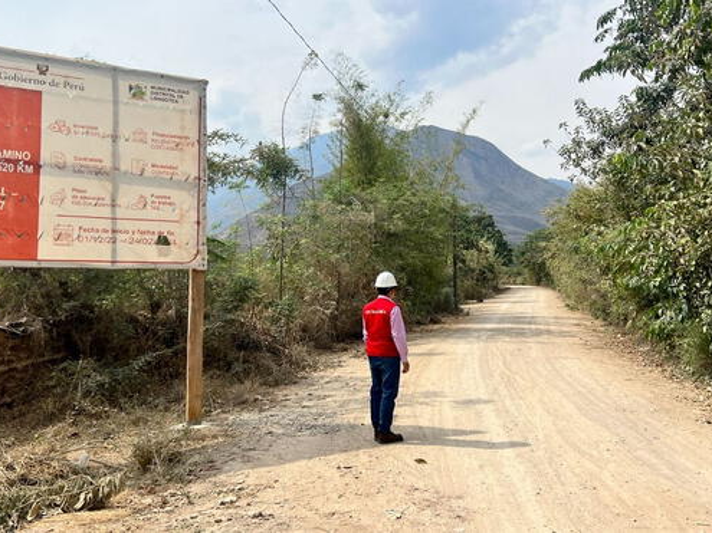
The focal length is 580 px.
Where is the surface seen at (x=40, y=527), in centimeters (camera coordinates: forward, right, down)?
(375, -210, 175)

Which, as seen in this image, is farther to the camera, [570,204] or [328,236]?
[570,204]

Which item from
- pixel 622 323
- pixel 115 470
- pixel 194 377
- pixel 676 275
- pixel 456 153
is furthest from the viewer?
pixel 456 153

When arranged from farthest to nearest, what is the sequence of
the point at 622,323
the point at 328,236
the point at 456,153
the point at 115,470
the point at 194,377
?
the point at 456,153, the point at 622,323, the point at 328,236, the point at 194,377, the point at 115,470

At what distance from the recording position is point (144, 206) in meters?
6.00

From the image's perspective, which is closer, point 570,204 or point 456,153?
point 570,204

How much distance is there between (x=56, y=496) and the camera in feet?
13.7

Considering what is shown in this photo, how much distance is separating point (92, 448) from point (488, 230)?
5873cm

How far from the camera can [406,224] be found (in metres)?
16.7

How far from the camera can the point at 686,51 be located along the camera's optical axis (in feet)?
29.4

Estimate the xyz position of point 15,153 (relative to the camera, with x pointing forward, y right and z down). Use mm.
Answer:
(5381, -3271, -1091)

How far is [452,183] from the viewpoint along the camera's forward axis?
2261 centimetres

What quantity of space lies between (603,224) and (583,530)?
38.4ft

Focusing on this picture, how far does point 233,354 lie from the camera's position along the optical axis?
916cm

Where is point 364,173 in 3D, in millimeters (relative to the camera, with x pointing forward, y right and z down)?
(18710, 265, -3024)

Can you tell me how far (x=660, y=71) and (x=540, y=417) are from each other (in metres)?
7.62

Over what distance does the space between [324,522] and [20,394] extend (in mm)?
5478

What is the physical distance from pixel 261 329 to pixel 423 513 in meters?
6.33

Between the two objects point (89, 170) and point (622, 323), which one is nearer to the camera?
point (89, 170)

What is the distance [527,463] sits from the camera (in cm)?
493

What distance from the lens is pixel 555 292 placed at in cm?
4940

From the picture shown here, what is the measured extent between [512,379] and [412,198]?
8.98 m

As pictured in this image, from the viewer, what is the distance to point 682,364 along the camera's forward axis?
32.1ft
